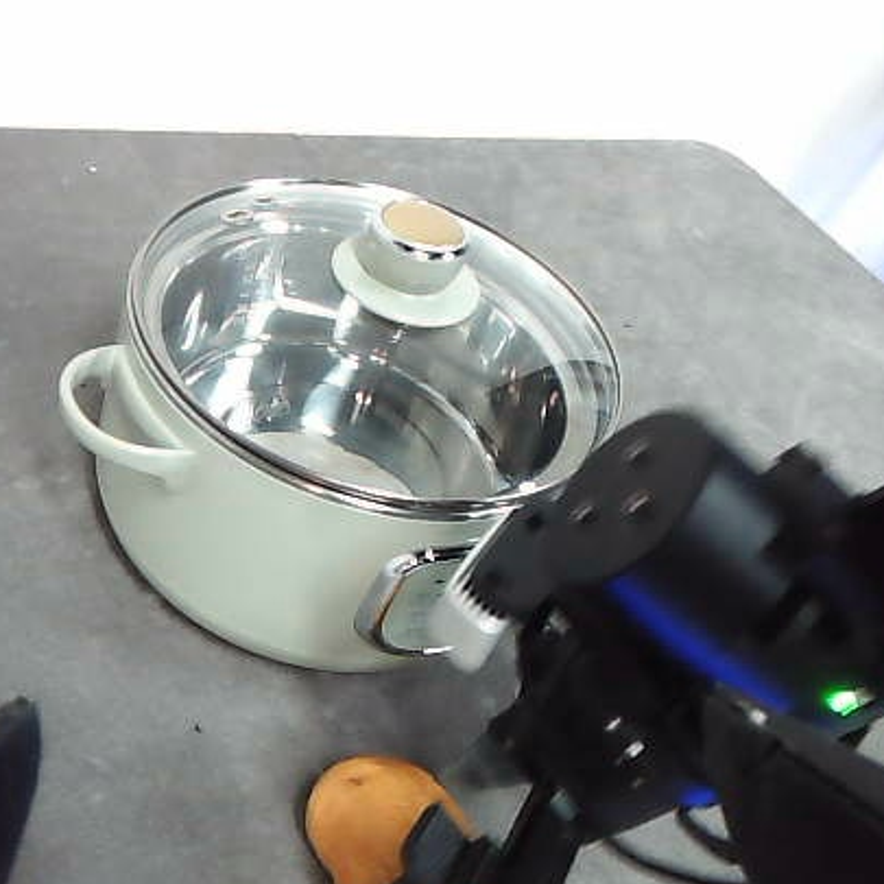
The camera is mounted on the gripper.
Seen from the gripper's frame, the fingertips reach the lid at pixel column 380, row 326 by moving 0 centimeters right, 0 centimeters up and 33 centimeters forward.
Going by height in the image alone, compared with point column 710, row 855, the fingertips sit higher.
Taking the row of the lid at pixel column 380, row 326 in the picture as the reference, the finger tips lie below it.
